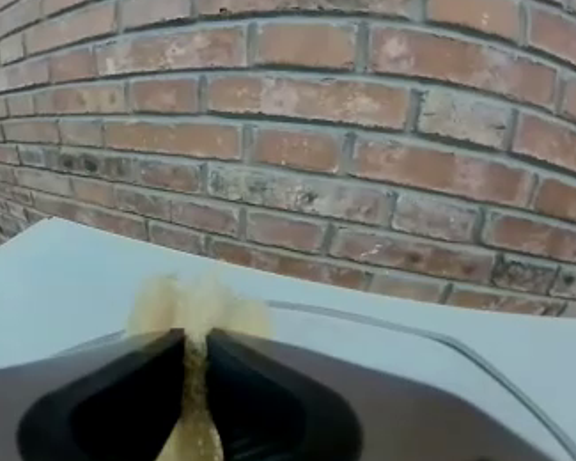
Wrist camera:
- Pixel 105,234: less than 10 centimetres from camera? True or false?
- false
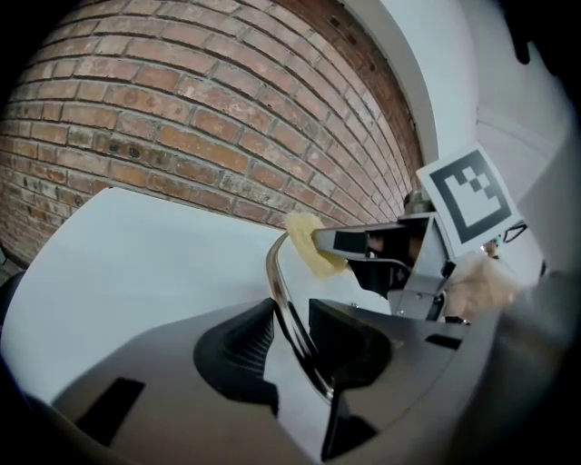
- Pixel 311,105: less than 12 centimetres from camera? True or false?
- false
